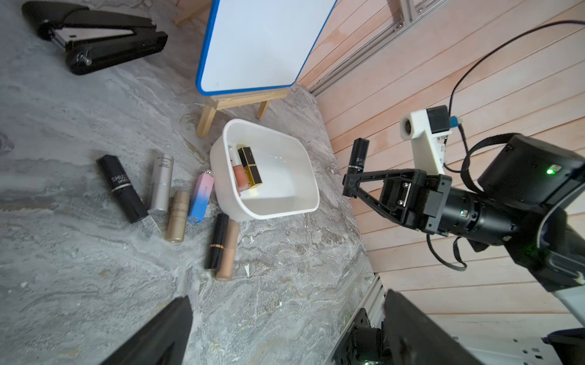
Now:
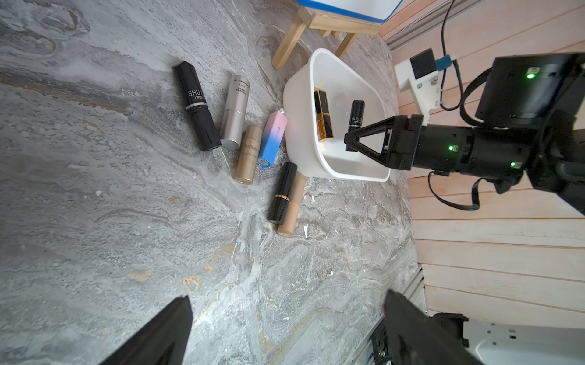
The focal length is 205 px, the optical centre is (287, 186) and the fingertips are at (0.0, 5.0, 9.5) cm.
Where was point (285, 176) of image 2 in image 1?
[218, 227]
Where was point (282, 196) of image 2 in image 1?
[216, 245]
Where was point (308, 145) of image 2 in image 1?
[232, 198]
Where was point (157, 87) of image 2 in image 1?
[82, 179]
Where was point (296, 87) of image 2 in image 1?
[217, 152]
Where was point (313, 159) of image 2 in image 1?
[239, 208]
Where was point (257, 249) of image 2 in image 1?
[196, 299]
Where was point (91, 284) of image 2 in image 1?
out of view
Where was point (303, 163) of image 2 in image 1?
[233, 212]
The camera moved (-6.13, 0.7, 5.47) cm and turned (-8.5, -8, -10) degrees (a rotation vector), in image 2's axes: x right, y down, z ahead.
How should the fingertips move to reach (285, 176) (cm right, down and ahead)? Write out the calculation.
In image 1: (218, 227)
Lens distortion: small
Corrected for the turn = (218, 227) rotated by (8.5, 8, 10) degrees = (246, 186)
Parallax in x = 246 - 285 = -39 px
Pixels from centre = 246 - 287 = -41 px
Depth = (focal length * move right - pixels from centre * move ahead) / parallax = (205 * (-6.13) - (-41) * 5.47) / (-39) = (-1256.65 - (-224.27)) / (-39) = -1032.38 / (-39) = 26.5 cm
Right of the camera = (x - centre x) * depth / focal length = (285 - 287) * 26.5 / 205 = -0.3 cm
Down from the camera = (y - centre y) * depth / focal length = (176 - 186) * 26.5 / 205 = -1.3 cm
From the fingertips = (right, down, depth) - fingertips = (-0.3, -1.3, 26.5) - (0.0, 5.0, 9.5) = (-0.3, -6.3, 17.0) cm
If I closed now, would that point be between the fingertips? no
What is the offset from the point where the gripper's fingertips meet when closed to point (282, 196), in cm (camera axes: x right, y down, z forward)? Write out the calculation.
In image 1: (216, 245)
Lens distortion: small
Corrected for the turn = (216, 245) rotated by (8.5, 8, 10) degrees = (242, 202)
Parallax in x = 242 - 282 = -40 px
Pixels from centre = 242 - 287 = -45 px
Depth = (focal length * move right - pixels from centre * move ahead) / parallax = (205 * (-6.13) - (-45) * 5.47) / (-40) = (-1256.65 - (-246.15)) / (-40) = -1010.5 / (-40) = 25.3 cm
Right of the camera ~ -0.5 cm
Down from the camera ~ 1.1 cm
From the fingertips = (right, down, depth) - fingertips = (-0.5, 1.1, 25.3) - (0.0, 5.0, 9.5) = (-0.5, -3.9, 15.8) cm
If I closed now, would that point be between the fingertips? no
